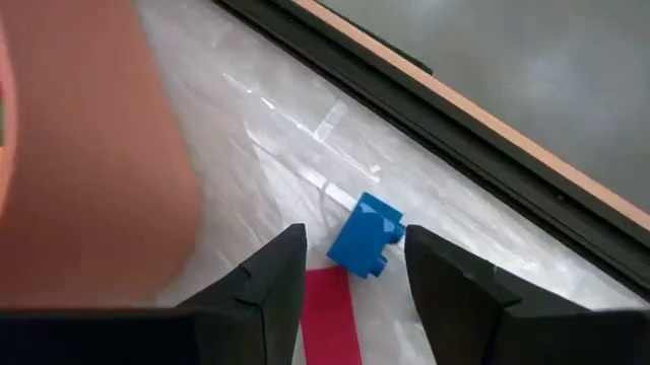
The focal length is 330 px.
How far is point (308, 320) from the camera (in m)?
0.164
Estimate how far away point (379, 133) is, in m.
0.181
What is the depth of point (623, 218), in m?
0.148
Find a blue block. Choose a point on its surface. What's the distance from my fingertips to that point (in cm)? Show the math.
Where the fingertips would meet: pixel (356, 239), depth ~ 10.9 cm
Blue block: pixel (373, 228), depth ~ 14.1 cm
Forward = object depth - fingertip depth = 14.1 - 10.9 = 3.2 cm
Right of the fingertips ~ 1.0 cm
Down from the fingertips ~ 0.1 cm
Straight-line distance = sqrt(forward**2 + right**2 + down**2) = sqrt(3.2**2 + 1.0**2 + 0.1**2) = 3.4 cm
